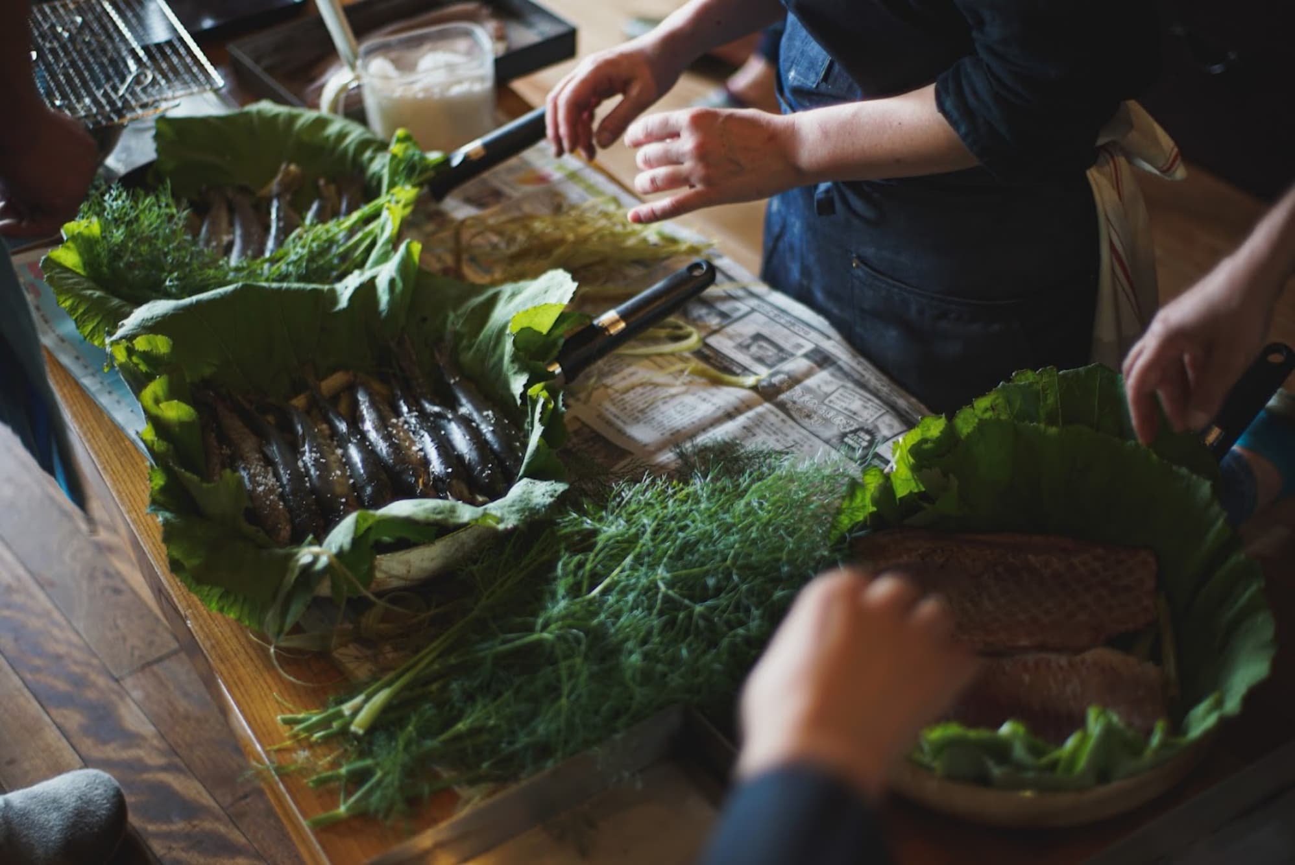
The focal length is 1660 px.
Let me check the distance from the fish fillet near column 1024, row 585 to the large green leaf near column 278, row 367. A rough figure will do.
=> 0.6 metres
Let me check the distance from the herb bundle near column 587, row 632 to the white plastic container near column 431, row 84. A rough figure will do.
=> 0.8 metres
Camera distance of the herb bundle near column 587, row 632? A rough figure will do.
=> 1.1 metres
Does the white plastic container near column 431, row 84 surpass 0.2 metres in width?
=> no
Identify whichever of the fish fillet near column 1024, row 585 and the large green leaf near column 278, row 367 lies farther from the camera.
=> the large green leaf
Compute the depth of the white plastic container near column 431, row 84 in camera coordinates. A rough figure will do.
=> 1.7 metres
